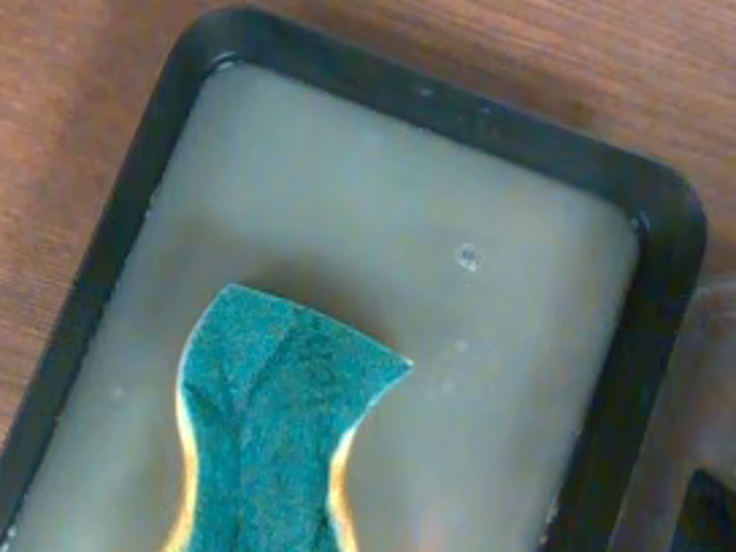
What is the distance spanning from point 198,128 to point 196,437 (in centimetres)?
11.4

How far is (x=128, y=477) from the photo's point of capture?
0.30m

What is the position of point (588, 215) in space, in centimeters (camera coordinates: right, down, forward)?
(7.9, -2.3, 33.6)

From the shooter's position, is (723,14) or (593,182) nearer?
(593,182)

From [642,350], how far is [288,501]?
0.434 ft

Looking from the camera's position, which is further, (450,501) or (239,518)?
(450,501)

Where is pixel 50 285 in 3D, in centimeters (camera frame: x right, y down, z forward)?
(-11.7, 0.4, 31.1)

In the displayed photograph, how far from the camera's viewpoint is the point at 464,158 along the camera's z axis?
1.089 feet

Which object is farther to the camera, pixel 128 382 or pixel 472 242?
pixel 472 242

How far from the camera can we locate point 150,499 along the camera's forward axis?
1.000 feet

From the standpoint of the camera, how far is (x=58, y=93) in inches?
12.58

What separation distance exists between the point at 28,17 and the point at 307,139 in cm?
11.9

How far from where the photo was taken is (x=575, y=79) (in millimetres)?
348

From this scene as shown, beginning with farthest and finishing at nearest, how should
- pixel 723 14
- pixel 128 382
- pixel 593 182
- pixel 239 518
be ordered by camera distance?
1. pixel 723 14
2. pixel 593 182
3. pixel 128 382
4. pixel 239 518

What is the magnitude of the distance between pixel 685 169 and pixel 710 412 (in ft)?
0.30

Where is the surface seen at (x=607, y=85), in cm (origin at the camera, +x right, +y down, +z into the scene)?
(9.1, -7.4, 34.9)

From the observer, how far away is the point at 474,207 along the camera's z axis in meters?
0.33

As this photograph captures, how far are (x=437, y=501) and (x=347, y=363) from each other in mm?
65

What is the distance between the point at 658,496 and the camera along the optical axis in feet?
1.09

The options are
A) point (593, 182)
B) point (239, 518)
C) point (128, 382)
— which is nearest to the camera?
point (239, 518)

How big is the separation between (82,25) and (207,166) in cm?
7.6

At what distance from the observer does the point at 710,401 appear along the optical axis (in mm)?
338

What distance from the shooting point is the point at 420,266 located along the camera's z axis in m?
0.33
